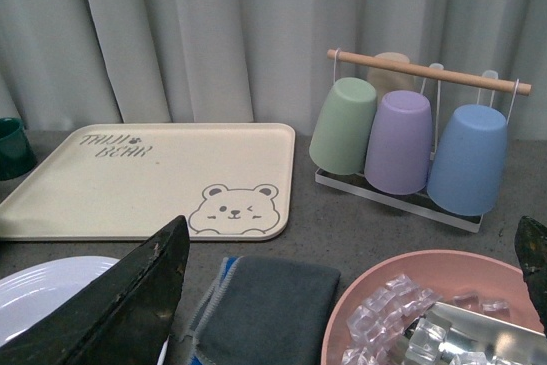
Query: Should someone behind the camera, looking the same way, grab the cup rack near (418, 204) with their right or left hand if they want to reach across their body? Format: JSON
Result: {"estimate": "left"}
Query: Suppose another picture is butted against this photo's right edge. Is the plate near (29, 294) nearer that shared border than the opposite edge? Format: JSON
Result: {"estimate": "no"}
